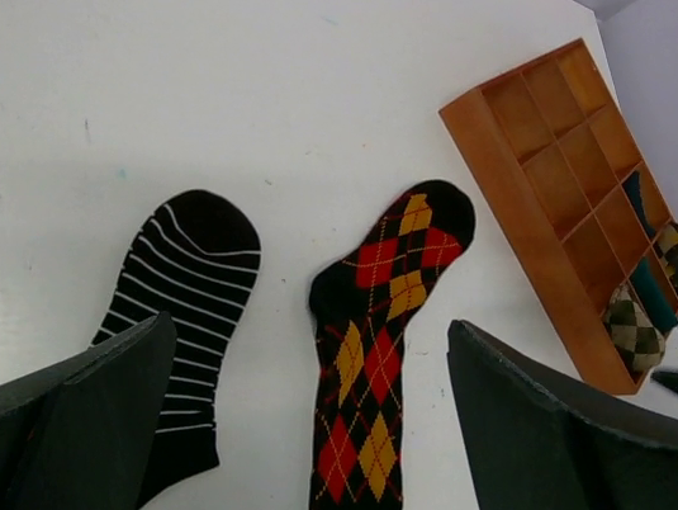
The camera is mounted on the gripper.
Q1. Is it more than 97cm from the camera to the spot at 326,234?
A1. No

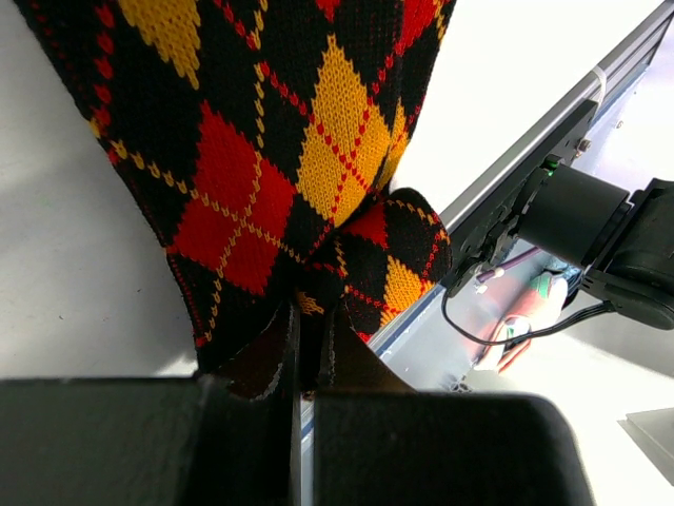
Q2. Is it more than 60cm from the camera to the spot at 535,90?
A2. No

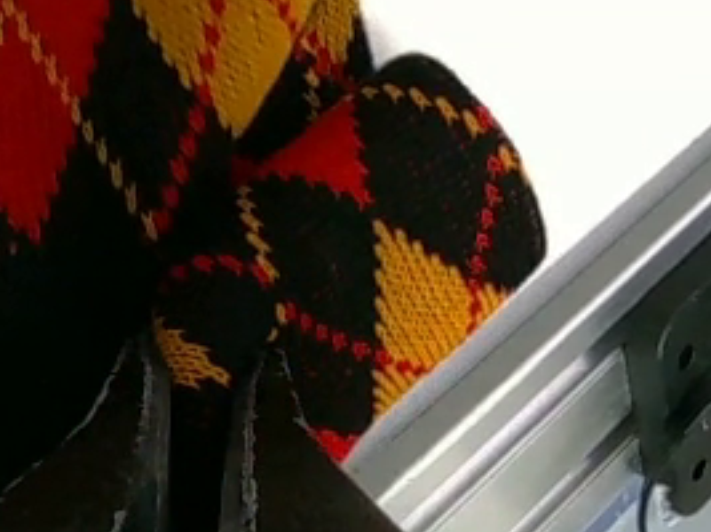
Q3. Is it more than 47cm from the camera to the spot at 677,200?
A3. No

